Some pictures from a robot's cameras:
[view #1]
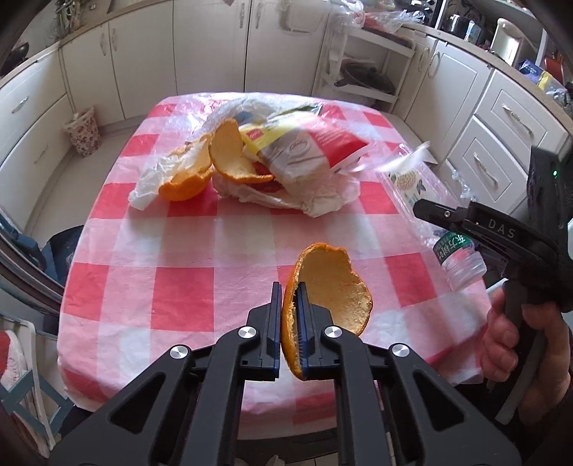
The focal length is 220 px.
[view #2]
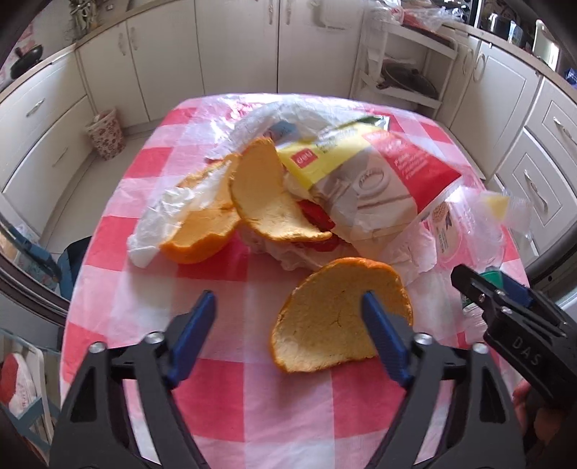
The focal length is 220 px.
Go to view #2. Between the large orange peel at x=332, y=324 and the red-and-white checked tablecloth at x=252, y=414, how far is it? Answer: 0.075 m.
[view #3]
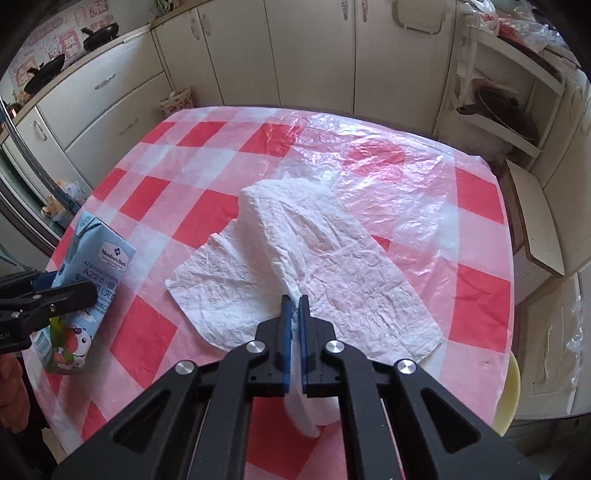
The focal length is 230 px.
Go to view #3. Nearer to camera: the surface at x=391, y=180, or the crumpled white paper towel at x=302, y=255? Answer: The crumpled white paper towel at x=302, y=255.
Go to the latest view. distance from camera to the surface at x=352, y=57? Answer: 0.637 m.
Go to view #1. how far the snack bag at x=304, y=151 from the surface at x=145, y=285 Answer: 0.192 m.
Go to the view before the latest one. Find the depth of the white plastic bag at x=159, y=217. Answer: 0.134 m.
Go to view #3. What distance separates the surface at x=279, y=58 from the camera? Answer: 0.749 m.
